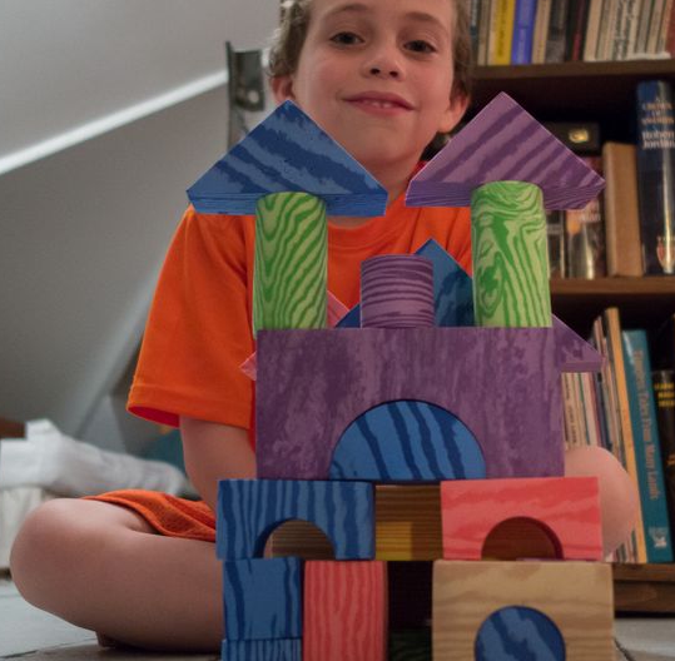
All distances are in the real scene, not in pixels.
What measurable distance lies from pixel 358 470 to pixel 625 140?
4.38 feet

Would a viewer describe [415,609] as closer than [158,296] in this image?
Yes

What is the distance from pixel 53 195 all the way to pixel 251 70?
4.49 feet

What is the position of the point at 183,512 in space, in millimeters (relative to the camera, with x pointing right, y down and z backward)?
(-171, 202, -1076)

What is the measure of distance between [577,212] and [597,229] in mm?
44

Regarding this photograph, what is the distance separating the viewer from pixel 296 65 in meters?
1.22

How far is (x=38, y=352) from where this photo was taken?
3.73 m

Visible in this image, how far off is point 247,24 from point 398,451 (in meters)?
3.05

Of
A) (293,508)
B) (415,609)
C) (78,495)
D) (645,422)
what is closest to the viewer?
(293,508)

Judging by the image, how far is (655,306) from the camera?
1.56m

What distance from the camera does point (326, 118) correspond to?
1084 mm

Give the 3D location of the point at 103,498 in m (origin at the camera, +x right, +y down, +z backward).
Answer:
(-0.26, 0.19, -1.08)

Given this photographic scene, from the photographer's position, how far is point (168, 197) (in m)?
3.76

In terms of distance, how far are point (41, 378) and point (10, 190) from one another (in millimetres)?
1106

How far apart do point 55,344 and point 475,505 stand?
11.3ft

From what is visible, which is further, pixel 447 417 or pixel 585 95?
pixel 585 95

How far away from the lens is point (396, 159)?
3.61 ft

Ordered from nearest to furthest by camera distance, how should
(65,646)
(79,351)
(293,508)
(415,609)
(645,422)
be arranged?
1. (293,508)
2. (415,609)
3. (65,646)
4. (645,422)
5. (79,351)

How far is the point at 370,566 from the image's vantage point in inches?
22.4

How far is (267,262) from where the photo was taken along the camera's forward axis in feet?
2.07

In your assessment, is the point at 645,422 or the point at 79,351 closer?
the point at 645,422

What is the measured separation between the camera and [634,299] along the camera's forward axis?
59.9 inches

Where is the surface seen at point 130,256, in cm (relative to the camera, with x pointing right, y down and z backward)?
(-81, -29, -379)
